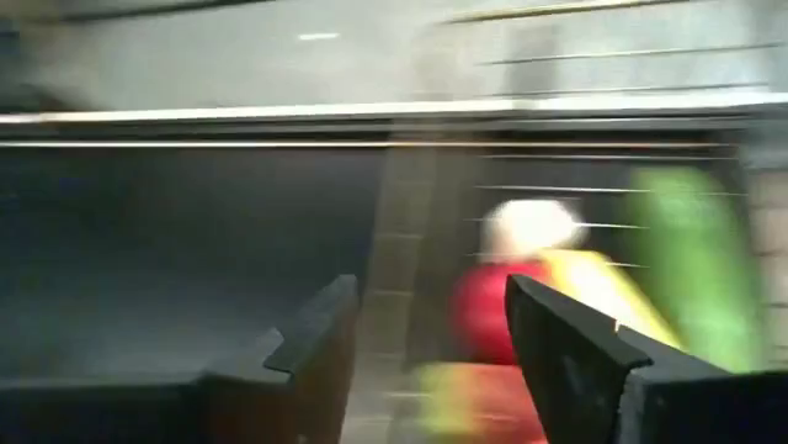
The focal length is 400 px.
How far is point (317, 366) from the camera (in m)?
0.068
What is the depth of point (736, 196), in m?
0.269
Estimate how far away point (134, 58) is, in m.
1.636
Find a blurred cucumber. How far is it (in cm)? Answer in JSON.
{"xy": [696, 260], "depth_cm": 24.1}
